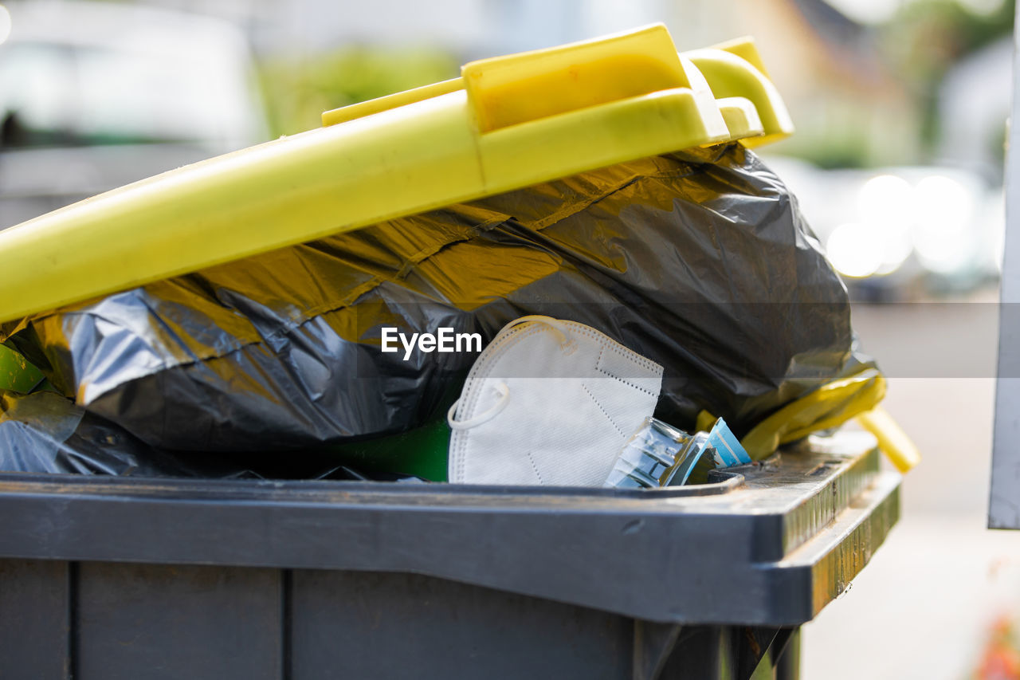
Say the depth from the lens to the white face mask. 29.8 inches.
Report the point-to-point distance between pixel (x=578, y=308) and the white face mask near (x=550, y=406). 2.2 inches.
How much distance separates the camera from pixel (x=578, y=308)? 30.7 inches.
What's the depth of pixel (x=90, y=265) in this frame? 28.4 inches.
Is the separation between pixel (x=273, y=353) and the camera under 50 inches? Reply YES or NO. YES.
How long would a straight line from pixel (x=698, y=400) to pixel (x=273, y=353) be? 9.4 inches.
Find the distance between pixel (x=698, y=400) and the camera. 32.6 inches.
